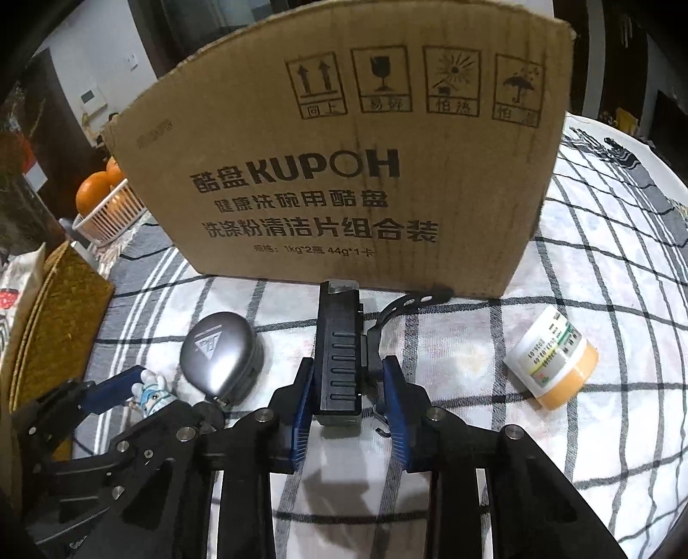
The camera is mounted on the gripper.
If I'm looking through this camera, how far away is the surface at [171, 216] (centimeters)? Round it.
I'd say 14 cm.
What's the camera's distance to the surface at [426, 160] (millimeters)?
Estimated at 81 mm.
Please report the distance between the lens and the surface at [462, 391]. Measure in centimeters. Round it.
Close to 12 cm.
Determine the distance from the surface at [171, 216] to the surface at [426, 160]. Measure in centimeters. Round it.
Roughly 15 cm in a straight line.
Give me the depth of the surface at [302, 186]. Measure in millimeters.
104 mm.
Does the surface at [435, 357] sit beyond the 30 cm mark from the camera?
no
